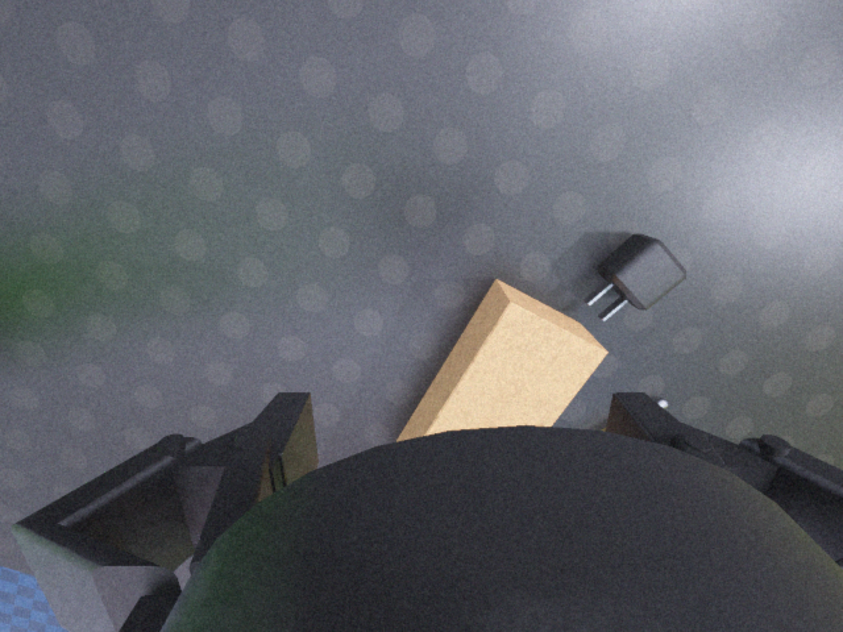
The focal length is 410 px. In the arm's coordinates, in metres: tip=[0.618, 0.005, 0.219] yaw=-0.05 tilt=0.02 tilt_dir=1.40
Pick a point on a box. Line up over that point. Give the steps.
Box: pixel (507, 368)
Spot straight below the gripper: (438, 283)
Gap right in the picture ≈ 0.034 m
Gap up in the picture ≈ -0.031 m
Picture right, in the arm's axes = (cos(yaw), sin(yaw)) = (cos(-0.05), sin(-0.05)) = (0.999, -0.050)
Picture up, in the arm's axes = (-sin(yaw), cos(yaw)) = (0.050, 0.999)
Move = gap right · picture right + gap up · picture up = 0.034 · (0.999, -0.050) + (-0.031) · (0.050, 0.999) = (0.032, -0.033) m
New position = tip + move = (0.618, 0.005) + (0.032, -0.033) = (0.650, -0.028) m
Length of the move = √(0.032² + (-0.033)²) = 0.046 m
Lined up before moving (within 0.02 m)? 0.046 ≥ 0.02, so no
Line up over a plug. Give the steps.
Plug: pixel (638, 274)
Spot straight below the gripper: (438, 283)
Gap right in the picture ≈ 0.096 m
Gap up in the picture ≈ 0.013 m
Picture right, in the arm's axes = (cos(yaw), sin(yaw)) = (cos(-0.05), sin(-0.05)) = (0.999, -0.050)
Picture up, in the arm's axes = (-sin(yaw), cos(yaw)) = (0.050, 0.999)
Move = gap right · picture right + gap up · picture up = 0.096 · (0.999, -0.050) + 0.013 · (0.050, 0.999) = (0.097, 0.008) m
New position = tip + move = (0.618, 0.005) + (0.097, 0.008) = (0.715, 0.013) m
Length of the move = √(0.097² + 0.008²) = 0.097 m
Lined up before moving (within 0.02 m)? 0.097 ≥ 0.02, so no
